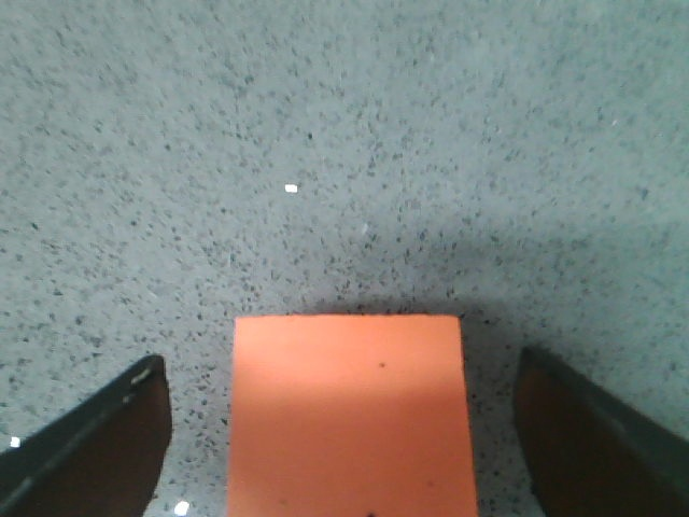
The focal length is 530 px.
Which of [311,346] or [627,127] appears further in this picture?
[627,127]

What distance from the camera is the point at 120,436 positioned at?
9.1 centimetres

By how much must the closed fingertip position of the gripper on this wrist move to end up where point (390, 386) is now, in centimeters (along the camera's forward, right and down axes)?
(1.9, 1.0, 0.4)

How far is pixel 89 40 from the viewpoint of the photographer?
24.2 centimetres

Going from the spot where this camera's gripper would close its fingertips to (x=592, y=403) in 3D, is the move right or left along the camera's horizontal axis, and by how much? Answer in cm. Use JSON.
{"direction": "right", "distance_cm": 3.9}

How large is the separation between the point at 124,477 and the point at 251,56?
196mm

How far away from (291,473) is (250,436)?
0.043ft

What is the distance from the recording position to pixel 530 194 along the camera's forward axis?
22.4 centimetres

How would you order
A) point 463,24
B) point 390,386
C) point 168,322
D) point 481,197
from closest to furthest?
point 390,386 < point 168,322 < point 481,197 < point 463,24

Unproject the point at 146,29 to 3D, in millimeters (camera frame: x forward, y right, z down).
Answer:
(245, -89, -99)

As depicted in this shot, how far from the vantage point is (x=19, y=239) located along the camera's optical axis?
209mm

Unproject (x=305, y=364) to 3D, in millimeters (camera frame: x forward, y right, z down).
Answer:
(136, -9, 30)

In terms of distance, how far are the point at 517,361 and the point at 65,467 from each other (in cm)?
16.4

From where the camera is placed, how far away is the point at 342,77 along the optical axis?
0.241 m

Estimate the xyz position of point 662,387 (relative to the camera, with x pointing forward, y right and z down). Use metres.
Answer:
(0.199, 0.120, 0.052)

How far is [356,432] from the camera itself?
13.1 cm

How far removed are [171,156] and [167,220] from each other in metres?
0.029

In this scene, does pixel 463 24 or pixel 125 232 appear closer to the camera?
pixel 125 232

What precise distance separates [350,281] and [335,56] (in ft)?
0.353

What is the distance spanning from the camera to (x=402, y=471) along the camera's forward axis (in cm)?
12.8

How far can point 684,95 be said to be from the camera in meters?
0.243

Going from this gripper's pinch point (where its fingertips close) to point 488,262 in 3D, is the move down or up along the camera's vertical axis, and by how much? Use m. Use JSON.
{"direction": "up", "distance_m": 0.025}

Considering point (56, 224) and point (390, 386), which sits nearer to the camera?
point (390, 386)

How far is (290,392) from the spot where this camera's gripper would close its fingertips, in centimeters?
2.4

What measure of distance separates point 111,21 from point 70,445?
224 mm

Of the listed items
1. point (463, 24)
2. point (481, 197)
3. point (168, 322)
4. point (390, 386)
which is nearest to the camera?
point (390, 386)

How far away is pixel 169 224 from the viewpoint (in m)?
0.213
